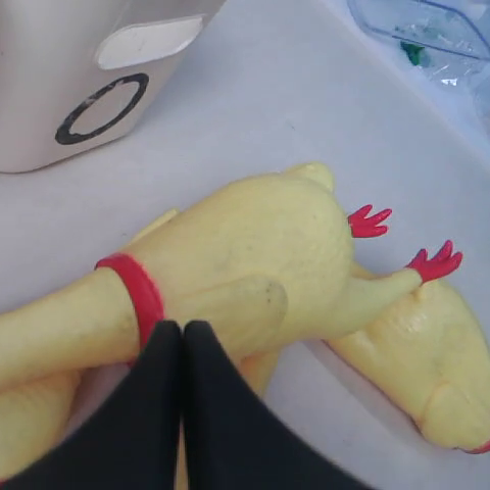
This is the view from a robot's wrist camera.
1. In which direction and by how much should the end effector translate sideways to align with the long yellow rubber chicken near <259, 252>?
3 centimetres right
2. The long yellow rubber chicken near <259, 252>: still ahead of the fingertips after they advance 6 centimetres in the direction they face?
yes
